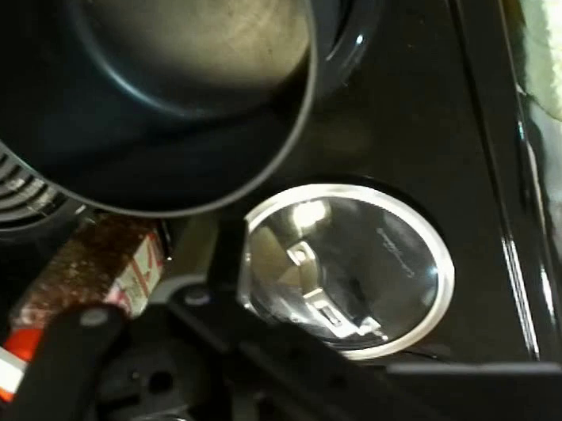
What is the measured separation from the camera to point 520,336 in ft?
1.53

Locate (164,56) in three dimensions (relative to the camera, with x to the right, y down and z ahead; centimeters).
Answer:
(-7.4, -9.9, 37.0)

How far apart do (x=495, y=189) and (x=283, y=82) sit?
0.537ft

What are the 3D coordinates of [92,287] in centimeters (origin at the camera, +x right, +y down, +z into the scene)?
(-12.4, 5.1, 39.1)

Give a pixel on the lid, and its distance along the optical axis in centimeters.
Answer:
[357, 267], 45.0 centimeters

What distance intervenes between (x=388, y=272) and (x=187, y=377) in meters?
0.35

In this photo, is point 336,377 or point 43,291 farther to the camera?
point 43,291

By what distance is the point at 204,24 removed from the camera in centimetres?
35.3

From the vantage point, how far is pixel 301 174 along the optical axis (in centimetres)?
41.9

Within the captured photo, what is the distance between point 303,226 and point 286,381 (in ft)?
1.15

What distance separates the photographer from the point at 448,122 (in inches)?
14.75

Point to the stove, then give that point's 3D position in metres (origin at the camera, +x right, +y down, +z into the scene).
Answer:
(410, 120), at (0.085, -0.060, 0.379)

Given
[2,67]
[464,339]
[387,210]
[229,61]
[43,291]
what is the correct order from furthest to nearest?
[464,339] → [387,210] → [43,291] → [229,61] → [2,67]

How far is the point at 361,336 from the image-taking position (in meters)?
0.49

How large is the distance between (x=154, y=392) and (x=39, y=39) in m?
0.29

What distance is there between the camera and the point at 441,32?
13.46 inches

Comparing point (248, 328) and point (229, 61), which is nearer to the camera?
point (248, 328)

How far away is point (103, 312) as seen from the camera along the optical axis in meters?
0.11

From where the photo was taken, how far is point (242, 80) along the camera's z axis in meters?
0.37
